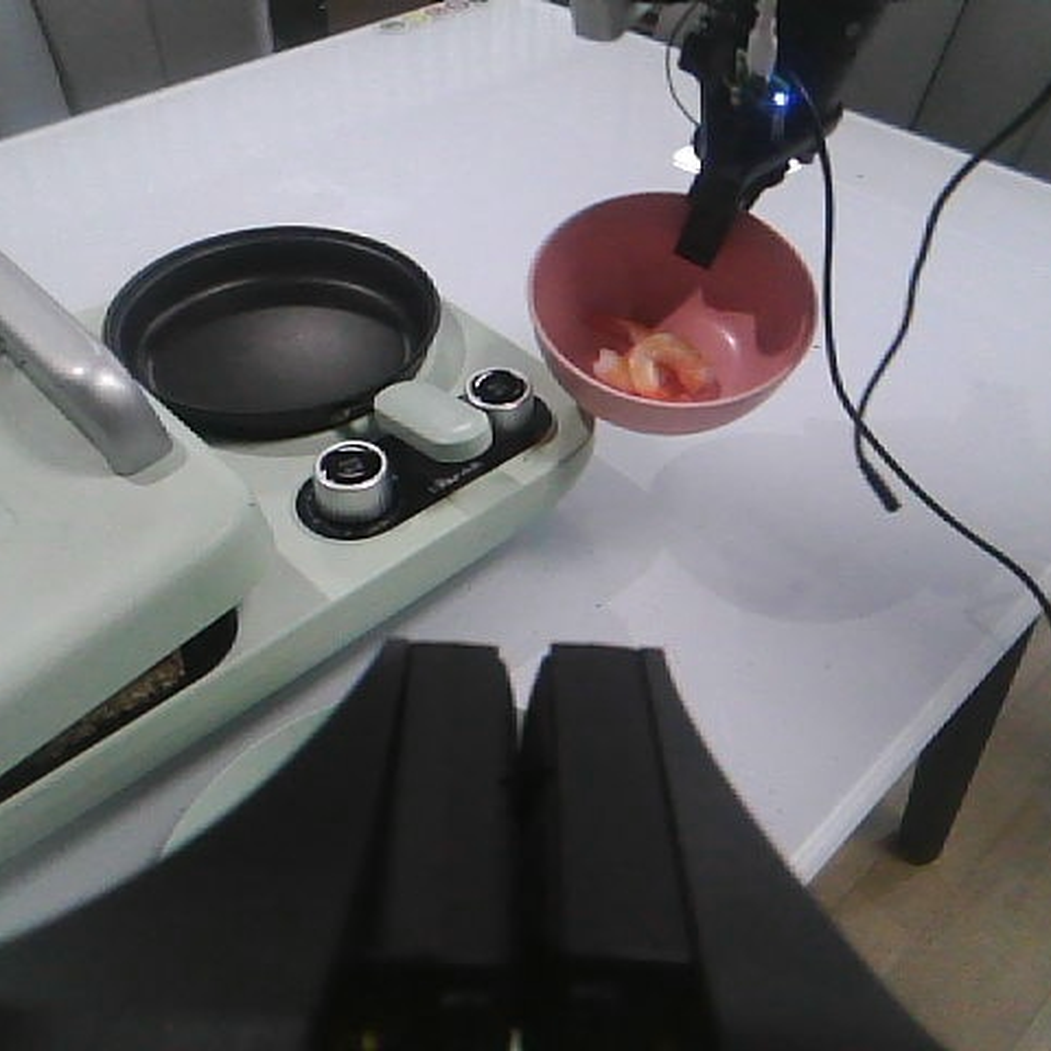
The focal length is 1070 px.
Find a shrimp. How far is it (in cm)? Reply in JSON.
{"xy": [662, 371], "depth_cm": 52.7}
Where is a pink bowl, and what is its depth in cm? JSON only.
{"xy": [607, 263], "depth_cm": 53.5}
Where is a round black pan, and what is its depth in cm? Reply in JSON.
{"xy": [268, 333], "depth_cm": 57.7}
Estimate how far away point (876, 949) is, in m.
1.199
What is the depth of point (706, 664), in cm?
48.4
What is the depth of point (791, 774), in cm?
44.3
